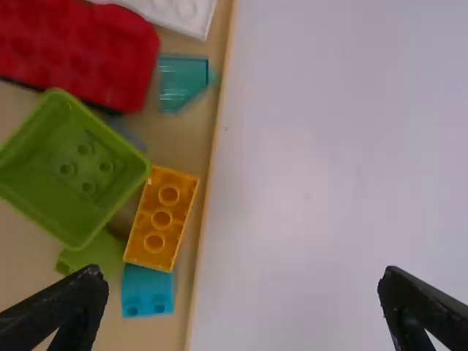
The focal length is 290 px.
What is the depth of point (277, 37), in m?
0.20
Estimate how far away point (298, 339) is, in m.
0.23
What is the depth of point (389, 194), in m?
0.23
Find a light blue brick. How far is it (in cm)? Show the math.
Location: (148, 292)
Edge pixels: (121, 291), (173, 291)
Size in pixels = 173 - 121 = 52 px
True size ≈ 3.3 cm
Distance = focal length × true size / size in pixels = 290 × 3.3 / 52 = 18.4 cm
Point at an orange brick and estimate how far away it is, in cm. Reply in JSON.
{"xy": [161, 218], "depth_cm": 18.3}
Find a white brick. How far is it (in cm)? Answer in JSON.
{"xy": [183, 13], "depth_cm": 18.0}
